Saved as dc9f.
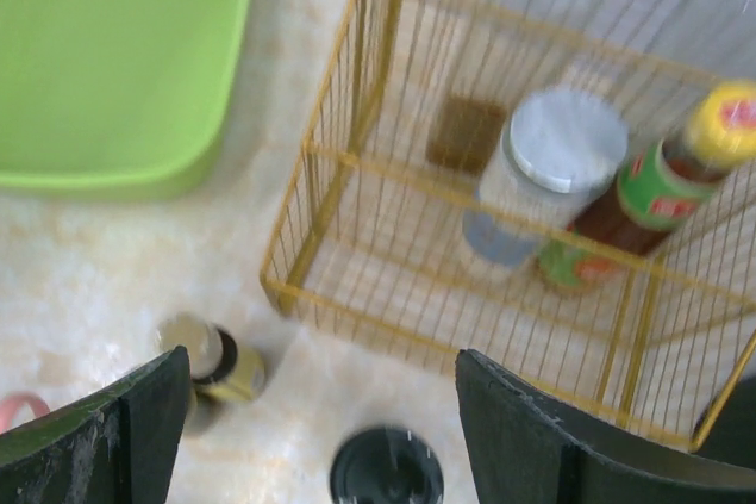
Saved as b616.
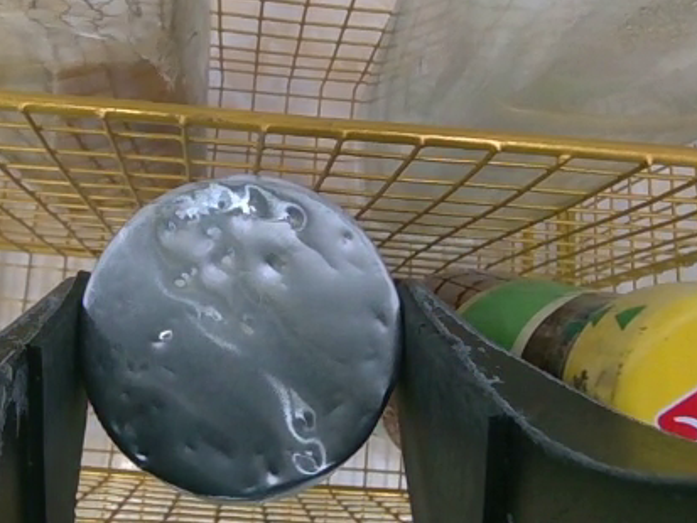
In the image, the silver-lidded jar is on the left.
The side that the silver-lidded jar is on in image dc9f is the right.
